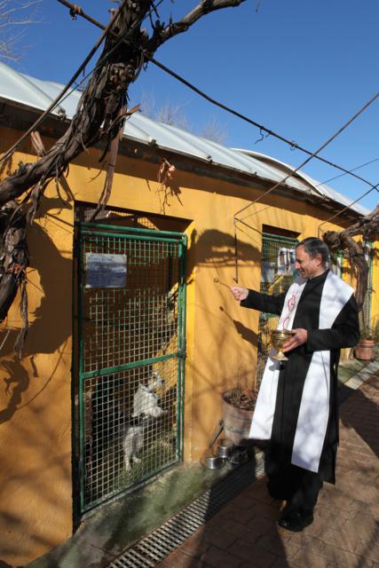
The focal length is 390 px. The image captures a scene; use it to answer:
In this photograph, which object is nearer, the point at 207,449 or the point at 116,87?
the point at 116,87

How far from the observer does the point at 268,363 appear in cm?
369

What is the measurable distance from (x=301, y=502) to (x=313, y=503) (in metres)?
0.10

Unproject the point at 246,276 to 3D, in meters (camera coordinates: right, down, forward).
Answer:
(0.70, -0.09, 4.88)

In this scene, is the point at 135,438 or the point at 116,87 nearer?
the point at 116,87

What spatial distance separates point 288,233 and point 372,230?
3.32 metres

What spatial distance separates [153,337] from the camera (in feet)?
13.4

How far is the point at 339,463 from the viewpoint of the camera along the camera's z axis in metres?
4.32

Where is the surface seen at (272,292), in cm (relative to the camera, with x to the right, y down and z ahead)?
(126, 13, 596)

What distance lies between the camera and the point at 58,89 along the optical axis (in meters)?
3.89

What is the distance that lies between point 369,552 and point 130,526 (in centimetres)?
184

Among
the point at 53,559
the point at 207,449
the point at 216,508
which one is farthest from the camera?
the point at 207,449

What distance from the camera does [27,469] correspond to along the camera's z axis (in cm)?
274

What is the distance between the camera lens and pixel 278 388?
348 centimetres

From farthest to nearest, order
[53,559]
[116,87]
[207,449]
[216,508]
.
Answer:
1. [207,449]
2. [216,508]
3. [53,559]
4. [116,87]

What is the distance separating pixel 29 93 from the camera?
9.31 ft

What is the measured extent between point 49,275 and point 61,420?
1.09 m

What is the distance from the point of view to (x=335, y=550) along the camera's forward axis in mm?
2953

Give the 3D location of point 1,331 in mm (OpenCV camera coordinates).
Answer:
(-1226, 310, 2572)

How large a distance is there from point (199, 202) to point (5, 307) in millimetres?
2419

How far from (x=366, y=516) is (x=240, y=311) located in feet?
7.70

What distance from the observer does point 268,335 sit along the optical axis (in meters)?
5.92

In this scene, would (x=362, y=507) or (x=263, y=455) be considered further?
(x=263, y=455)
